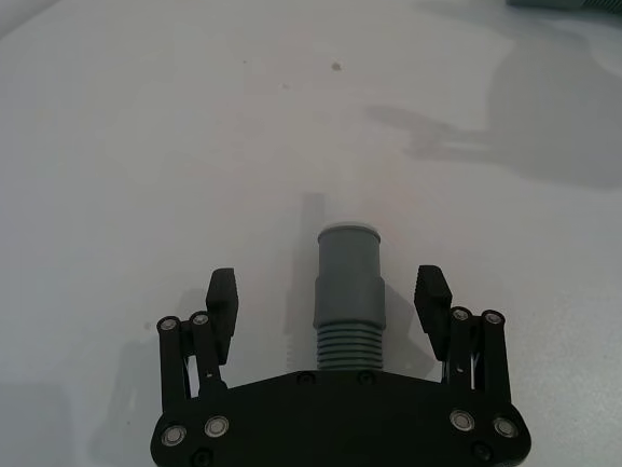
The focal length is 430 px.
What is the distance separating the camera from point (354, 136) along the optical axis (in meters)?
0.228

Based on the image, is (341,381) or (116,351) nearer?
(341,381)

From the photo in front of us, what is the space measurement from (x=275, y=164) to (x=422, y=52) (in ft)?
0.402

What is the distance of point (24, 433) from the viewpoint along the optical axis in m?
0.166

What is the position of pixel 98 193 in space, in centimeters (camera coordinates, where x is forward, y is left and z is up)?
(21.2, 10.6, 2.0)

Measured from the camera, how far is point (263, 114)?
234 mm

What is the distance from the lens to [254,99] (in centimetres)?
23.9

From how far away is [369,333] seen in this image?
159 millimetres

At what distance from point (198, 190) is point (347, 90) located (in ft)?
0.337

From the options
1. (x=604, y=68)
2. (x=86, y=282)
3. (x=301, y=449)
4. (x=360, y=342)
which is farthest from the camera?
(x=604, y=68)

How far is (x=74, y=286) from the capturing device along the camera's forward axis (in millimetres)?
193

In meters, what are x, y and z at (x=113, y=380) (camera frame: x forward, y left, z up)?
(0.175, 0.082, -0.061)

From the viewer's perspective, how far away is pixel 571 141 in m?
0.240

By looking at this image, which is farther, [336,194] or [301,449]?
[336,194]

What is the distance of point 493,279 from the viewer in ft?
0.638

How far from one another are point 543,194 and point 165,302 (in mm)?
196

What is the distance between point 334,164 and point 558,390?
143mm

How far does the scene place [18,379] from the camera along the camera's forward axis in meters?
0.175

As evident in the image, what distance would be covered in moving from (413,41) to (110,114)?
0.186m

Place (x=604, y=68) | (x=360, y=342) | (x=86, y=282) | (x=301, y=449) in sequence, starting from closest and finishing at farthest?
1. (x=301, y=449)
2. (x=360, y=342)
3. (x=86, y=282)
4. (x=604, y=68)

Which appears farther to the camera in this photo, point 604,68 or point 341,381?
point 604,68

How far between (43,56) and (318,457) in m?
0.279

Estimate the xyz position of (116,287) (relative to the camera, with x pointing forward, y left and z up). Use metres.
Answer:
(0.192, 0.088, -0.024)
